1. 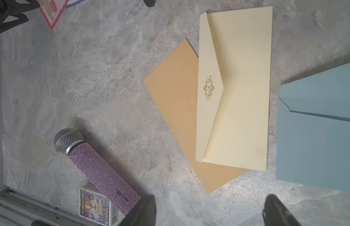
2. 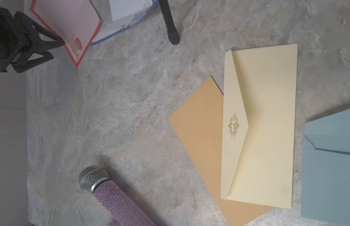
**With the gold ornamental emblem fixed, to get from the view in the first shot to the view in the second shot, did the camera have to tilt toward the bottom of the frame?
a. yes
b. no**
b. no

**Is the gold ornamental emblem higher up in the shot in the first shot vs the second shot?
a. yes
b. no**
a. yes

